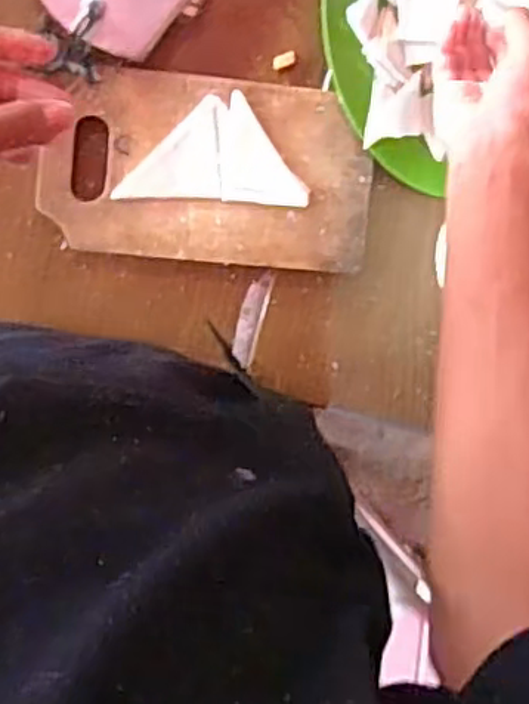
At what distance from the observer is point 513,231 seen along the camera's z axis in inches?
18.23

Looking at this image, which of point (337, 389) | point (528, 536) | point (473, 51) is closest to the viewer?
point (528, 536)

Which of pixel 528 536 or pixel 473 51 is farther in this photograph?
pixel 473 51

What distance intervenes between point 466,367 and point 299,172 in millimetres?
250

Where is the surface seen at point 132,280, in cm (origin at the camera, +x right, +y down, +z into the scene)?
(-10.2, -5.6, 64.3)

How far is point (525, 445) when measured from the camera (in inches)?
16.07

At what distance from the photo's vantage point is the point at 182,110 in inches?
23.76

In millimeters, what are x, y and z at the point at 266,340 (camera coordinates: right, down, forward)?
(1, -11, 669)

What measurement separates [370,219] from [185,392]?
0.24 metres

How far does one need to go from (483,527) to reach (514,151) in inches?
8.23

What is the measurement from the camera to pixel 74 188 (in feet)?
2.00

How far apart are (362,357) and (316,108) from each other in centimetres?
20.0

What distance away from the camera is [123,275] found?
641mm

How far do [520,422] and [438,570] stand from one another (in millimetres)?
78

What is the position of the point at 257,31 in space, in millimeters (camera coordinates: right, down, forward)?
(-5, -243, 620)

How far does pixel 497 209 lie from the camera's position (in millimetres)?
471

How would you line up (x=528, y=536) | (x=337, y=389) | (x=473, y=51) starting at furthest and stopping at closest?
(x=337, y=389) > (x=473, y=51) > (x=528, y=536)

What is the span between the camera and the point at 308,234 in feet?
2.11

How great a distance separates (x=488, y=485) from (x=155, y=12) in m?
0.39

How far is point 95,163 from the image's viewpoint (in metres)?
0.61

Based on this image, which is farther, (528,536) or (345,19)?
(345,19)

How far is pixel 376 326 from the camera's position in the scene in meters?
0.69
